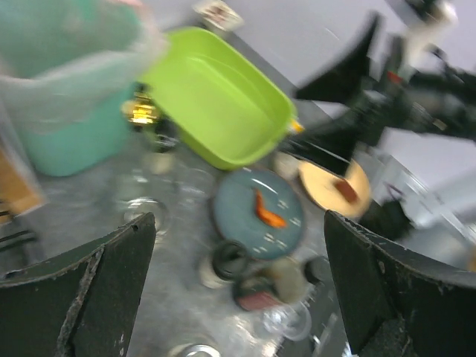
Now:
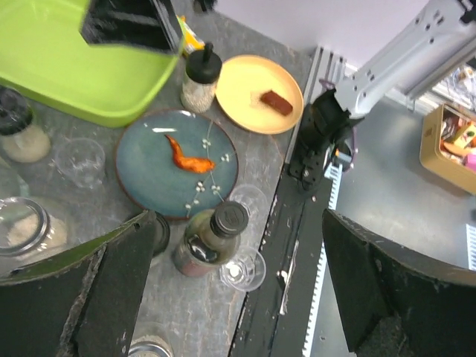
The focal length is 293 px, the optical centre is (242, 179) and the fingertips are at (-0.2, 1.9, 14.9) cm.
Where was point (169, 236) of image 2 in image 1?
[244, 270]
